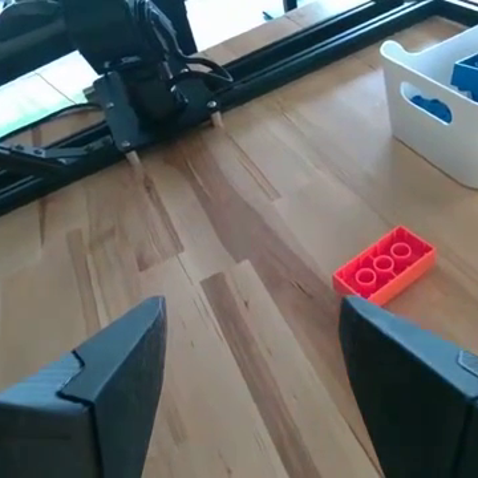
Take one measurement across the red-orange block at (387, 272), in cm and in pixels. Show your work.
Real span ~ 3.7 cm
Opposite edges: (369, 248), (401, 291)
Apparent span = sqrt((401 - 369)**2 + (291 - 248)**2) = 54 px
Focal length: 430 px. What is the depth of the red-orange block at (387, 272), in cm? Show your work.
Depth = focal length * real span / apparent span = 430 * 3.7 / 54 = 29.5 cm
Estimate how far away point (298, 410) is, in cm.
26.4
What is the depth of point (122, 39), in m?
0.414
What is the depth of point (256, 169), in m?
0.429
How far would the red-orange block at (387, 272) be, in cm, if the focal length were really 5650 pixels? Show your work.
Depth = focal length * real span / apparent span = 5650 * 3.7 / 54 = 387.1 cm
